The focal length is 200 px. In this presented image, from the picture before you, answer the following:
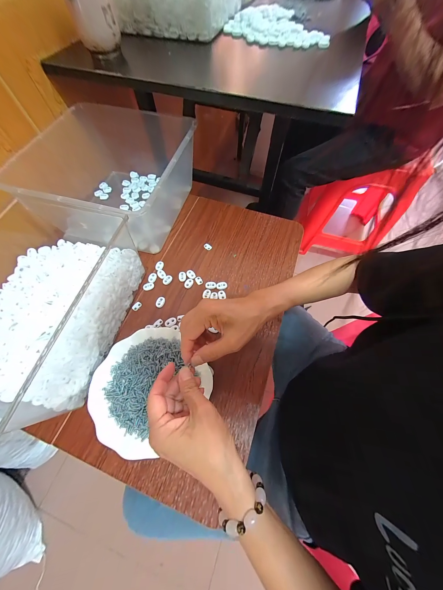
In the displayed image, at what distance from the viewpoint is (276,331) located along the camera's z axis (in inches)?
14.75

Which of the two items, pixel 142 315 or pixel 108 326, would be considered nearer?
pixel 108 326

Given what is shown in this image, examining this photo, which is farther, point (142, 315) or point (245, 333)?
point (142, 315)

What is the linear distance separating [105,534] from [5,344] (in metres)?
0.748

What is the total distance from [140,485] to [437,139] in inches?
44.09

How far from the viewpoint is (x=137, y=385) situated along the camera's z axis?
31.5cm

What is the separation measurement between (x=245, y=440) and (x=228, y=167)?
1672 millimetres

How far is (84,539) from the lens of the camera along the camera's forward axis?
62.1cm

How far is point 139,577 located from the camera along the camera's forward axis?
59.4 centimetres

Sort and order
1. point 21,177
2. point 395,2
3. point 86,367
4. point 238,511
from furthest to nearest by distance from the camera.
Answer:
point 395,2 → point 21,177 → point 86,367 → point 238,511

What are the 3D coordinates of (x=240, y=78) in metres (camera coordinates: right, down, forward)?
(0.046, -0.530, 0.482)

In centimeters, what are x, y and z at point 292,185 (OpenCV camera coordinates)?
(26.2, -40.6, 73.3)

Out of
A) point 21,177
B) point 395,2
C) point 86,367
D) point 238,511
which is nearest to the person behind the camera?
point 238,511

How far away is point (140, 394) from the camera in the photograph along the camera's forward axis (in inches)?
12.22

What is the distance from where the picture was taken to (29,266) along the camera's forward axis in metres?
0.346

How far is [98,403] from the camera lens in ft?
1.013

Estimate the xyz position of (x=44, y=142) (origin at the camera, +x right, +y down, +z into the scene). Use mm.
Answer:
(-370, -319, 413)

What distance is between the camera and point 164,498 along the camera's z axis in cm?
27.9

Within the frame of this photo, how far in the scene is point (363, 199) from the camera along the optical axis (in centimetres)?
112.7

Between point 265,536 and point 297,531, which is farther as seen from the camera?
point 297,531

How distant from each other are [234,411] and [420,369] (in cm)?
37.7

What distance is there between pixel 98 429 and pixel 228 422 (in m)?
0.196

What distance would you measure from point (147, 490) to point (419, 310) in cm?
74.3
